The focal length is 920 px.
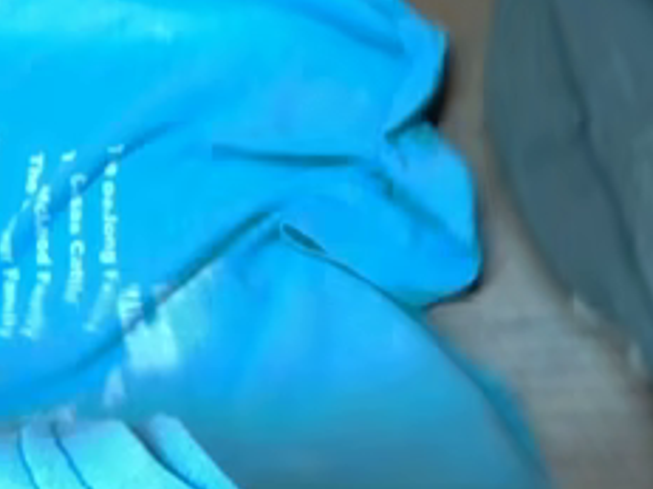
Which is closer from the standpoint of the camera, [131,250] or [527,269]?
[527,269]

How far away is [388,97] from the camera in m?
0.45

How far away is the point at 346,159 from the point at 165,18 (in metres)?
0.13

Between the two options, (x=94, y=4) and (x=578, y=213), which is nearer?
(x=578, y=213)

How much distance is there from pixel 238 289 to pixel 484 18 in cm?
17.9

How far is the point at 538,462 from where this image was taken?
1.343ft

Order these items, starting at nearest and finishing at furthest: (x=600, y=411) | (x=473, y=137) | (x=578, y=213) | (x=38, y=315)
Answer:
(x=578, y=213) → (x=600, y=411) → (x=473, y=137) → (x=38, y=315)

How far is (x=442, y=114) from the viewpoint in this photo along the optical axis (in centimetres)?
45.0

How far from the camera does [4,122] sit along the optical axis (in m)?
0.51

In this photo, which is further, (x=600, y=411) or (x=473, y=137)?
(x=473, y=137)

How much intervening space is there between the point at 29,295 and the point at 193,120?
128mm

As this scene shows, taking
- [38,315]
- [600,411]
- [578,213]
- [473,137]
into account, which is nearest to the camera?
[578,213]

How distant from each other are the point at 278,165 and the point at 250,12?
0.08 metres

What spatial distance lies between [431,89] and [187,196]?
0.437 ft

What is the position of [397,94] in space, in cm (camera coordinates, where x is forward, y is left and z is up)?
(44.3, -3.4, 7.2)

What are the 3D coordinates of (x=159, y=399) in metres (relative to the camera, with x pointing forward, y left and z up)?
(0.446, 0.082, -0.076)

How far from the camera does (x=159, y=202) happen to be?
0.47 metres

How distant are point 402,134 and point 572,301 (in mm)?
111

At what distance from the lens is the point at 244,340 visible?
0.44m

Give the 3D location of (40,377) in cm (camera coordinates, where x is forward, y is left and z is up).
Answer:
(46.7, 14.8, -6.9)

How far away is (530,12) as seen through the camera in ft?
1.25

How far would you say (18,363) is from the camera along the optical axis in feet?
1.55

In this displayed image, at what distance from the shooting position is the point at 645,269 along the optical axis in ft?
1.10
